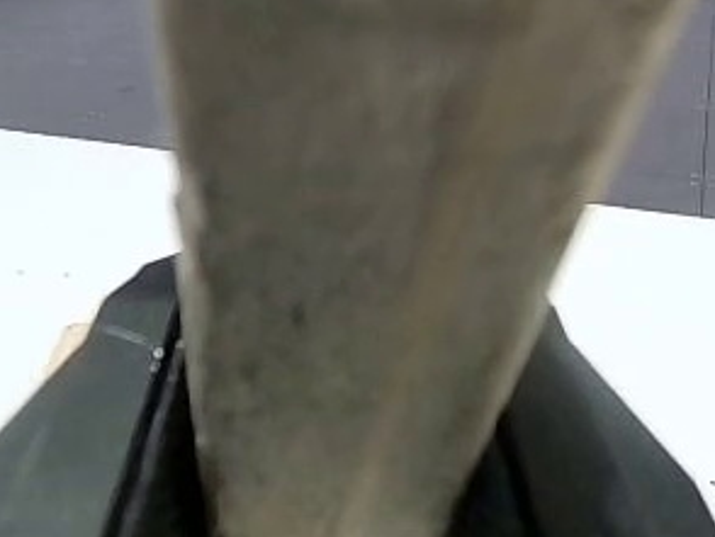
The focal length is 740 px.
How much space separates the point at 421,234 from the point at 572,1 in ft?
0.061

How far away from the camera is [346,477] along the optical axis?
65 millimetres

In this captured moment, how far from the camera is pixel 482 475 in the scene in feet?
0.215

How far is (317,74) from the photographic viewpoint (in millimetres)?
45

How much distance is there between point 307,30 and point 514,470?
0.127 feet

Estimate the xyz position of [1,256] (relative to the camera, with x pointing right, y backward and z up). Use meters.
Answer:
(-0.176, -0.361, 0.006)

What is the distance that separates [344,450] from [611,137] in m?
0.033

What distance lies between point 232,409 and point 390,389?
1.3 cm

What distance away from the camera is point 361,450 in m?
0.062

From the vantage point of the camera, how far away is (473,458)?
0.213 feet

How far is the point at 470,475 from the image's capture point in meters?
0.067

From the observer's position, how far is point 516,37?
43mm

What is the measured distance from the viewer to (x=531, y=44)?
1.72 inches

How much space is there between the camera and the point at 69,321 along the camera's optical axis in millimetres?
318

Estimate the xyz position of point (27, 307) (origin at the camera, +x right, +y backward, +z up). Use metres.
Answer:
(-0.148, -0.328, -0.017)

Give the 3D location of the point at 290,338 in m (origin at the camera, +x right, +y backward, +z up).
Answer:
(-0.005, -0.056, -0.005)
